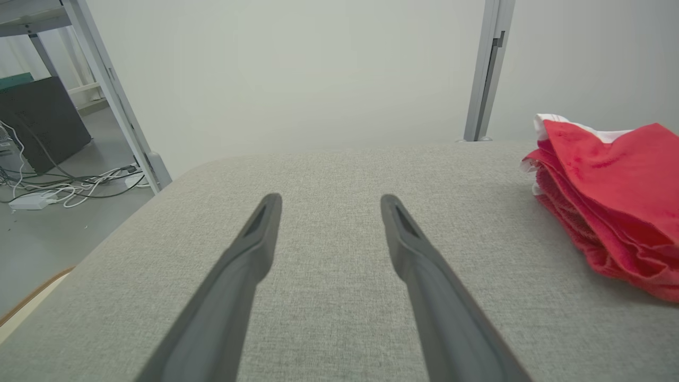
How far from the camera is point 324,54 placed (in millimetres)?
636

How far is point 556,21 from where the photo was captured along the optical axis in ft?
1.826

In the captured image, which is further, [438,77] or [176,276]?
[438,77]

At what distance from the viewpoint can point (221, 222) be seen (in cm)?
29.5

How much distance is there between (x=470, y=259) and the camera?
214 millimetres

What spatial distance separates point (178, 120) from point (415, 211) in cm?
78.6

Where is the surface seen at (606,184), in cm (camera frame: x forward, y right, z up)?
(19.5, 20.9, -0.2)

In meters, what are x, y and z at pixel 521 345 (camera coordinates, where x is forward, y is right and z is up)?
(0.159, 0.115, -0.103)

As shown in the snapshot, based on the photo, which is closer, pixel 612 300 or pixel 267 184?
pixel 612 300

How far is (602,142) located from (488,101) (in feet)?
1.653

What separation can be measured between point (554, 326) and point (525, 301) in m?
0.021

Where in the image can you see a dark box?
(37, 128)

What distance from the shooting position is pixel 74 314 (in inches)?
8.51

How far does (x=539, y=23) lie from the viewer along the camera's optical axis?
56.3 centimetres

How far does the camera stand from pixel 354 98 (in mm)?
686

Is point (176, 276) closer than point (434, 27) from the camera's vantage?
Yes

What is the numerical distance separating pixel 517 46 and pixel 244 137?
2.448 ft

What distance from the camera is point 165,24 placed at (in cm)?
63.4
